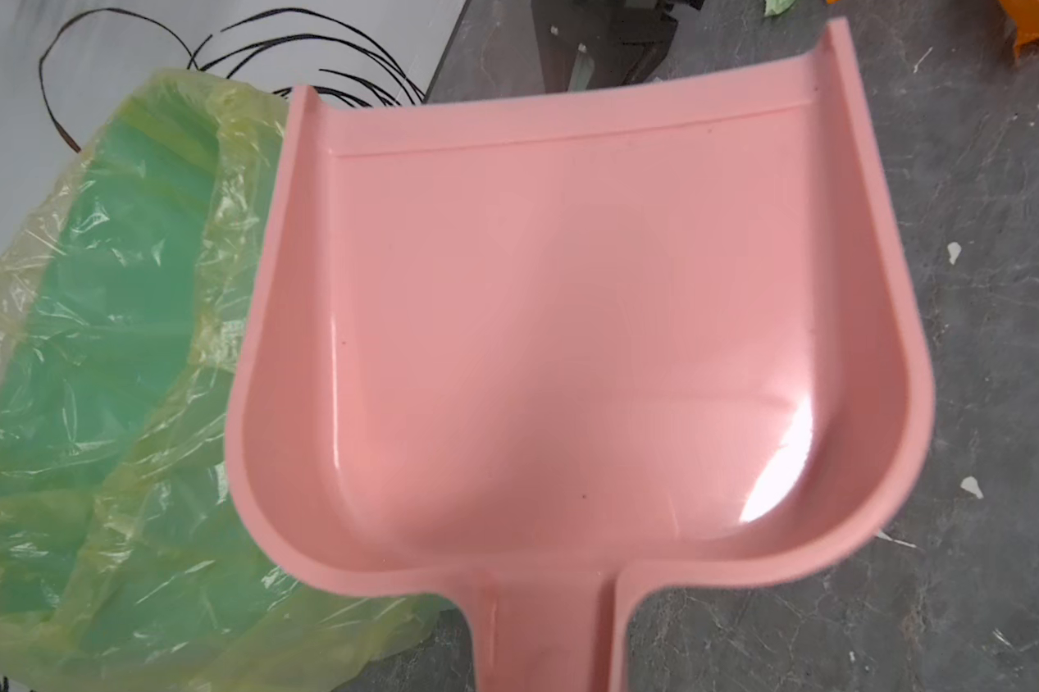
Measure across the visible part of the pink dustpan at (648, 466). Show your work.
Real size ≈ 12.6 cm
Edges: (243, 519), (929, 431)
Size in the image = √((929 - 243)² + (519 - 431)²) = 692 px
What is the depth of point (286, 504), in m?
0.12
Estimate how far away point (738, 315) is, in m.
0.13
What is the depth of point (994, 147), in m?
0.29
